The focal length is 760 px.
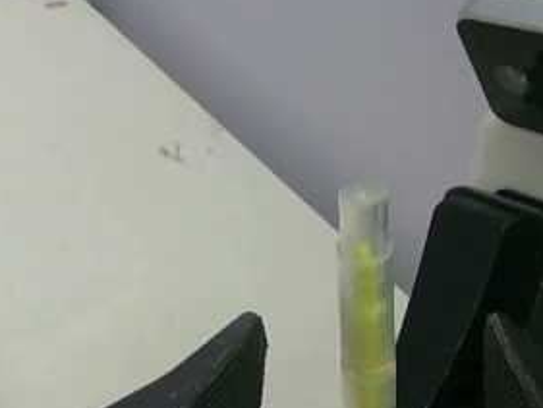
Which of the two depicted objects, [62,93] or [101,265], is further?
[62,93]

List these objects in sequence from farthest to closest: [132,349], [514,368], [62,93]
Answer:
[62,93], [132,349], [514,368]

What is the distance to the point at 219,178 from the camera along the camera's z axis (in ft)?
2.54

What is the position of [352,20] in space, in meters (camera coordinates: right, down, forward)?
(0.085, -0.189, 0.784)

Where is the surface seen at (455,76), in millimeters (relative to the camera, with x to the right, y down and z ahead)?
(182, -127, 736)

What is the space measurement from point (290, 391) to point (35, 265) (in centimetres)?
21.4

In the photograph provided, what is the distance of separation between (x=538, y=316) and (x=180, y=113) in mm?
696

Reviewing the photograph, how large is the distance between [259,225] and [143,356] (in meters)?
0.22

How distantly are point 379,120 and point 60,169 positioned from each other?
1.041ft

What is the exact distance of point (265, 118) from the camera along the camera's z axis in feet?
2.87

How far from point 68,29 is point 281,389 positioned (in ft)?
1.52

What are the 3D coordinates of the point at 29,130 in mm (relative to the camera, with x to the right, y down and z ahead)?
(-204, -62, 700)

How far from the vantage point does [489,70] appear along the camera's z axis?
0.18 metres

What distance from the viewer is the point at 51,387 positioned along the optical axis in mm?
518

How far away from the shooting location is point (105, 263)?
2.039 feet

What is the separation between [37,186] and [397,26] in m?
0.37

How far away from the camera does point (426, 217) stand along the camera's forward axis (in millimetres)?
793

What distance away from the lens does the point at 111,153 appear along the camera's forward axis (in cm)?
72.7

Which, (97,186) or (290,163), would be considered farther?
(290,163)

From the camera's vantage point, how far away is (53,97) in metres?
0.75

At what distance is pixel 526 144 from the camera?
7.42 inches

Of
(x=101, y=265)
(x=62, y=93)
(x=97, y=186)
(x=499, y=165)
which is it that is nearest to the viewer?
(x=499, y=165)
